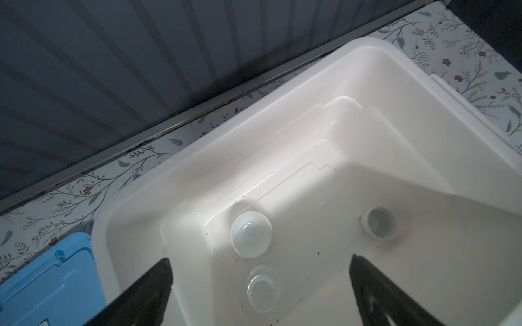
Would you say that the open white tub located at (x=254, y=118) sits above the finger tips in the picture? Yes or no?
Yes.
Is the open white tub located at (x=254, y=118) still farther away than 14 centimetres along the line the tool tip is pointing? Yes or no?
No.
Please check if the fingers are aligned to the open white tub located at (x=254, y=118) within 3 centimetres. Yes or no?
No.
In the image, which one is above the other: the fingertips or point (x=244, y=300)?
The fingertips.
